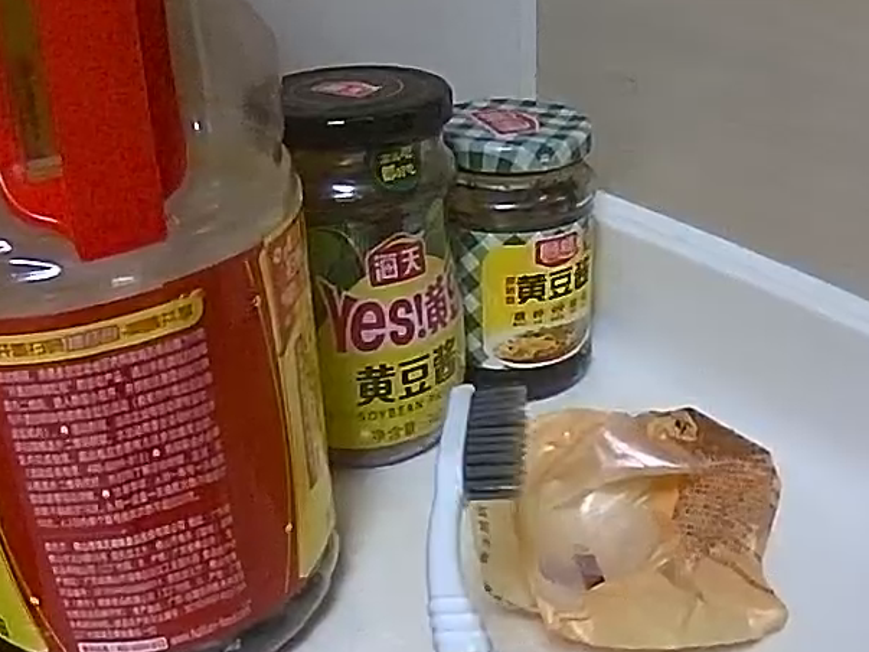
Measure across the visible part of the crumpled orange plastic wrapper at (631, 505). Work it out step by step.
Real size: about 6.4 cm
Opposite edges: (631, 414), (631, 649)
Size in pixels = 649 - 414 = 235 px
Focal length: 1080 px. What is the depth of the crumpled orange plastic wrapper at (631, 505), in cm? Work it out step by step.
Depth = focal length * real size / size in pixels = 1080 * 6.4 / 235 = 29.4 cm
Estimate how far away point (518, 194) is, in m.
0.365
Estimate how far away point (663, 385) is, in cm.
41.2
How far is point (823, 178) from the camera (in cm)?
34.3
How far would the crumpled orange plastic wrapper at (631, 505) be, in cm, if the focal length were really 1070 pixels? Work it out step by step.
Depth = focal length * real size / size in pixels = 1070 * 6.4 / 235 = 29.1 cm
